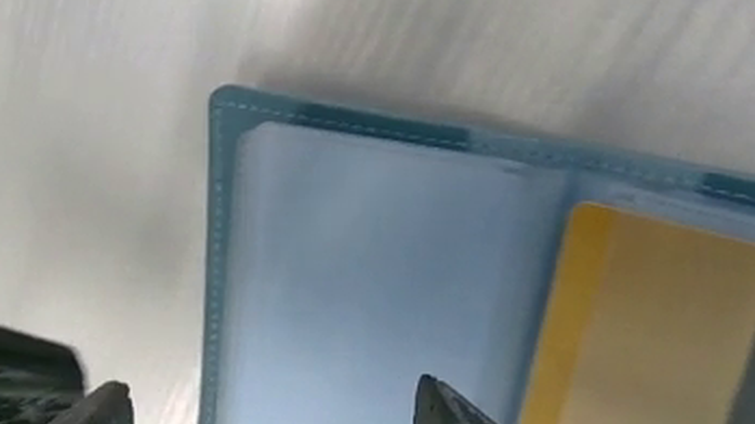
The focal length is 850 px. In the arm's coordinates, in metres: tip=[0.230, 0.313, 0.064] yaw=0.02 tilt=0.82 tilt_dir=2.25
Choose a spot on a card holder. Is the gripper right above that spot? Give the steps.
Card holder: pixel (386, 254)
Spot straight below the gripper: (378, 340)
Offset right in the image ≈ 0.001 m
Offset up in the image ≈ 0.019 m
Image right, in the arm's axes = (cos(yaw), sin(yaw)) = (cos(0.02), sin(0.02)) = (1.000, 0.020)
Image up, in the arm's axes = (-sin(yaw), cos(yaw)) = (-0.020, 1.000)
Move = offset right × image right + offset up × image up = 0.001 × (1.000, 0.020) + 0.019 × (-0.020, 1.000) = (0.001, 0.019) m
Target = tip + move = (0.230, 0.313) + (0.001, 0.019) = (0.231, 0.332) m
Length of the move = √(0.001² + 0.019²) = 0.019 m
Lined up (within 0.02 m)? 0.019 < 0.02, so yes
